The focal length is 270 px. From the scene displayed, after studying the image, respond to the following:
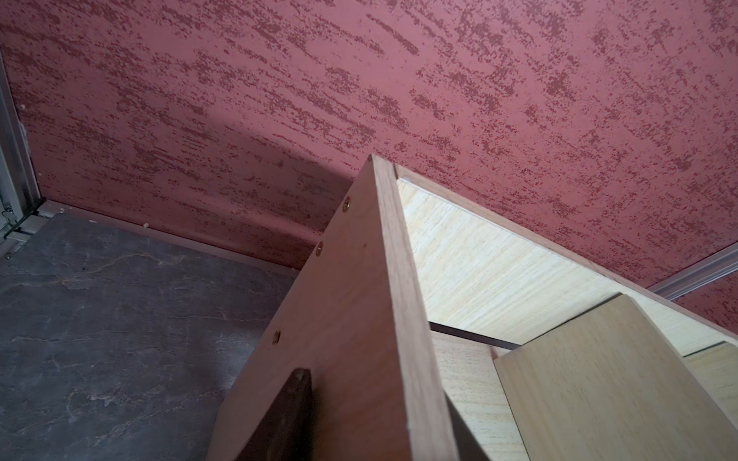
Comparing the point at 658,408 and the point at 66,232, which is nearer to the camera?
the point at 658,408

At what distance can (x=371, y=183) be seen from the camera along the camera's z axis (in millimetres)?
108

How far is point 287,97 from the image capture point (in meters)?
0.321

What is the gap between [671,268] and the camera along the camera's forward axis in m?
0.658

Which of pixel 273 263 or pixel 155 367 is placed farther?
pixel 273 263

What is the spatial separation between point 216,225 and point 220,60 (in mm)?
246

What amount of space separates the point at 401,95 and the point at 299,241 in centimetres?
28.4

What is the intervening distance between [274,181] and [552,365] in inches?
14.62

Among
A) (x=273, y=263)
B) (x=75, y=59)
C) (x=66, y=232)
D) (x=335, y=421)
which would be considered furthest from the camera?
(x=273, y=263)

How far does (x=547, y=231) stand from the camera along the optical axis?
52.7 centimetres

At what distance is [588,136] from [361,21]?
13.46 inches

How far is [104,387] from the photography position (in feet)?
0.950

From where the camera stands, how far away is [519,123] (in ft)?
1.205

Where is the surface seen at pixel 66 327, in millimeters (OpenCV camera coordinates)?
(-339, 101, 301)

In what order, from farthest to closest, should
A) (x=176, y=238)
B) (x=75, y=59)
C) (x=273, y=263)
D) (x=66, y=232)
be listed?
(x=273, y=263) → (x=176, y=238) → (x=66, y=232) → (x=75, y=59)

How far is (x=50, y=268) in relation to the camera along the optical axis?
0.324m

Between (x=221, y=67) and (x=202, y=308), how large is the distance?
0.966 ft

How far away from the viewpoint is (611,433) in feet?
0.580

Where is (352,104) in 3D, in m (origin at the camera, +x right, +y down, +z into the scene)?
(-0.020, -0.144, 0.333)

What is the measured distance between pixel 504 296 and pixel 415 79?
0.813ft

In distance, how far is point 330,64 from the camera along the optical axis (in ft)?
0.985

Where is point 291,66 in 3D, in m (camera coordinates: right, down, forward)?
(-0.087, -0.170, 0.299)
